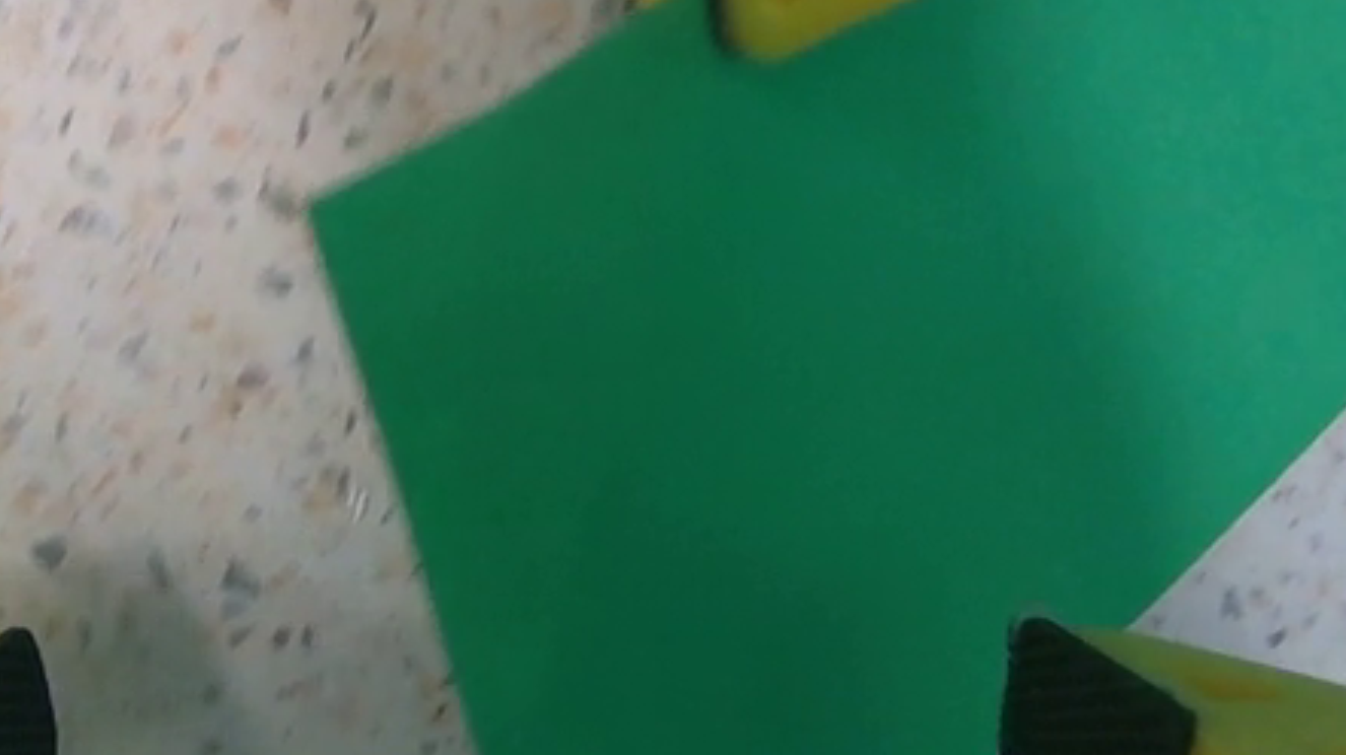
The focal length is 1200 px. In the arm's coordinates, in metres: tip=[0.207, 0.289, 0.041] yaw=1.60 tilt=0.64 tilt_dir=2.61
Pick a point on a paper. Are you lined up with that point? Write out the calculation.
Paper: pixel (905, 388)
Where the gripper would land, going straight down: (414, 602)
Error right in the image ≈ 0.057 m
Error up in the image ≈ 0.021 m
Image right, in the arm's axes = (cos(yaw), sin(yaw)) = (cos(1.60), sin(1.60)) = (-0.029, 1.000)
Image up, in the arm's axes = (-sin(yaw), cos(yaw)) = (-1.000, -0.029)
Move = error right · image right + error up · image up = 0.057 · (-0.029, 1.000) + 0.021 · (-1.000, -0.029) = (-0.023, 0.056) m
Goal = tip + move = (0.207, 0.289) + (-0.023, 0.056) = (0.184, 0.345) m
Distance to move = √((-0.023)² + 0.056²) = 0.061 m
Lined up (within 0.02 m)? 0.061 ≥ 0.02, so no
